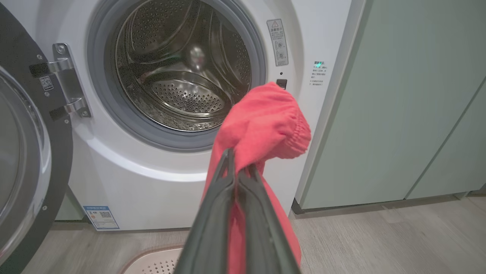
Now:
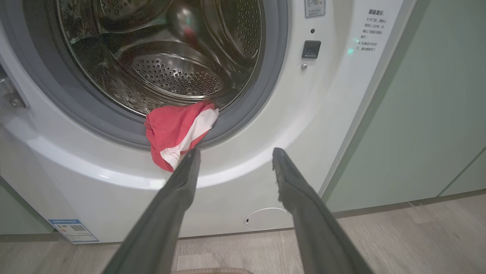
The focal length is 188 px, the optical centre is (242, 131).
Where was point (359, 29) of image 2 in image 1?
[309, 73]
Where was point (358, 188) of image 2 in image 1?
[330, 187]
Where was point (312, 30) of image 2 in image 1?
[281, 73]
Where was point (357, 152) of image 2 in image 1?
[323, 156]
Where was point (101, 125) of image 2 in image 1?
[140, 131]
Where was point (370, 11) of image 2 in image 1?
[315, 62]
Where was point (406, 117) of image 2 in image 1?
[356, 129]
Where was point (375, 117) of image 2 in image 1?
[332, 129]
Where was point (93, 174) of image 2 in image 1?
[128, 167]
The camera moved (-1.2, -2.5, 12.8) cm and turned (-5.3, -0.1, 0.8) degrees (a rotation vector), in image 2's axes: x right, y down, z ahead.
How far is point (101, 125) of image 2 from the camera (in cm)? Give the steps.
Same point in image 1: (140, 131)
Lens distortion: small
With the camera's turn undone = (140, 131) rotated by (5.3, 0.1, -0.8) degrees = (140, 115)
Disparity in x = 140 - 101 = 39 px
Pixels from centre = 140 - 242 = -102 px
Depth = (focal length * move right - pixels from centre * move ahead) / disparity = (188 * (-1.2) - (-102) * 12.8) / 39 = (-225.6 - (-1305.6)) / 39 = 1080 / 39 = 27.7 cm
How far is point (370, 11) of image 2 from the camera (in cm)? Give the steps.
Same point in image 1: (315, 62)
Lens distortion: too large to triangulate
Estimated depth ~ 20.6 cm
